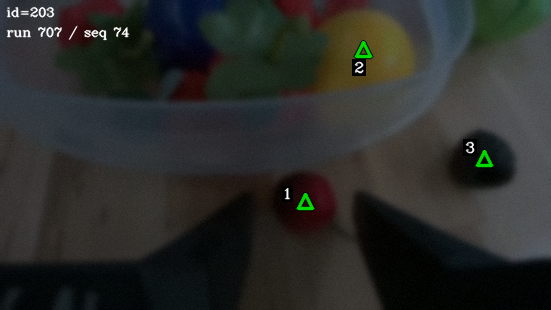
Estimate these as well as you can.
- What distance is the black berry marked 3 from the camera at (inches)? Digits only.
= 4.5
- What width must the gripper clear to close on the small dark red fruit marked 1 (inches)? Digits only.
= 0.9
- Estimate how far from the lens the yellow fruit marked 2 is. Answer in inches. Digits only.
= 3.6
